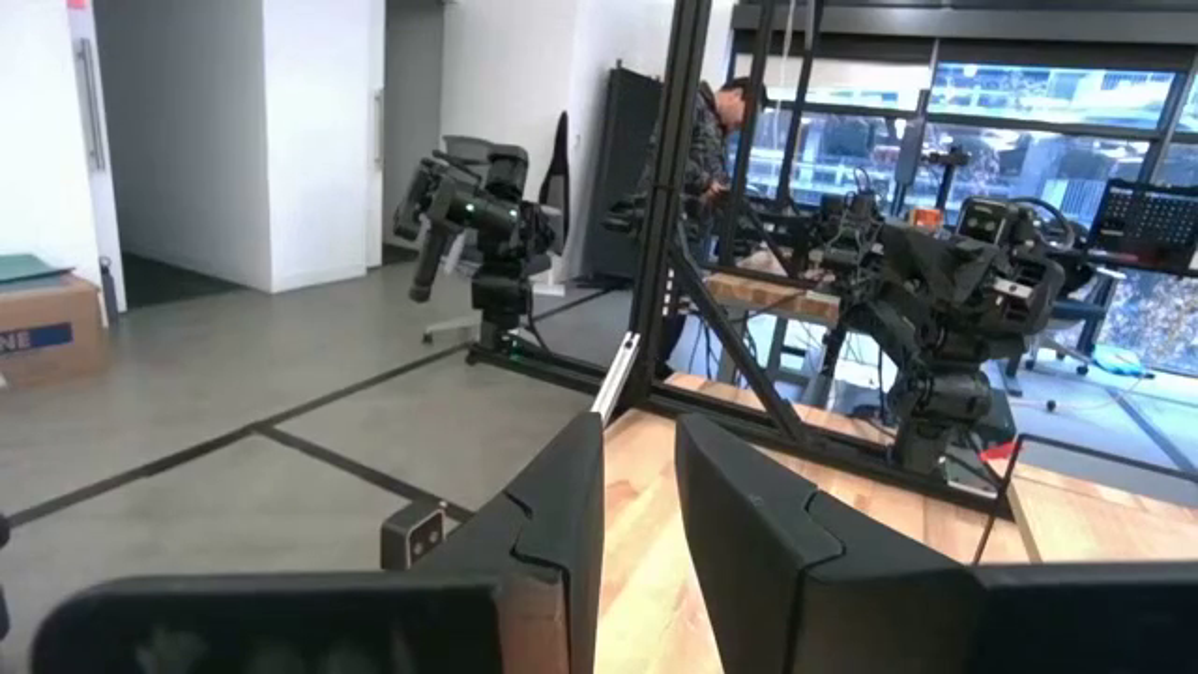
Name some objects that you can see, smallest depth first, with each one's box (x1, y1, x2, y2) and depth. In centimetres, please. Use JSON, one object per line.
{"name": "wooden workbench", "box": [1009, 464, 1198, 562], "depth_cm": 39.8}
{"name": "wooden workbench", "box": [595, 410, 1028, 674], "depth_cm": 48.4}
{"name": "black metal frame", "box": [468, 0, 1011, 517], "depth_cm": 79.6}
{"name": "wooden workbench", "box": [706, 251, 839, 326], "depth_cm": 177.8}
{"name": "cardboard box", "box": [0, 273, 109, 389], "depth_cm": 248.5}
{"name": "black monitor", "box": [1088, 180, 1198, 273], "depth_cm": 308.4}
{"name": "black cabinet", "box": [582, 67, 663, 281], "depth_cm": 471.2}

